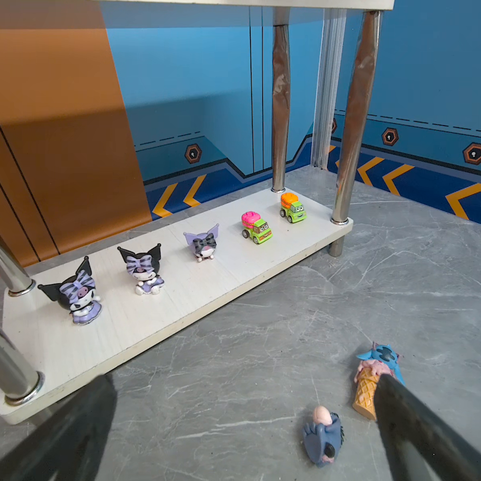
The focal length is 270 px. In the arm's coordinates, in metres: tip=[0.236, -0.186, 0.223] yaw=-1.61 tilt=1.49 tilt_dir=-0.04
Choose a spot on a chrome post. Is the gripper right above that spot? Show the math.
Chrome post: pixel (362, 84)
Spot straight below the gripper: below the image
Gap right in the image ≈ 0.163 m
Gap up in the image ≈ 0.344 m
Image right, in the arm's axes = (cos(yaw), sin(yaw)) = (cos(-1.61), sin(-1.61)) = (-0.039, -0.999)
Image up, in the arm's axes = (-sin(yaw), cos(yaw)) = (0.999, -0.039)
Move = gap right × image right + gap up × image up = 0.163 × (-0.039, -0.999) + 0.344 × (0.999, -0.039) = (0.337, -0.176) m
Goal = tip + move = (0.236, -0.186) + (0.337, -0.176) = (0.573, -0.362) m
Distance to move = √(0.337² + (-0.176)²) = 0.380 m
Lined up (within 0.02 m)? 0.380 ≥ 0.02, so no
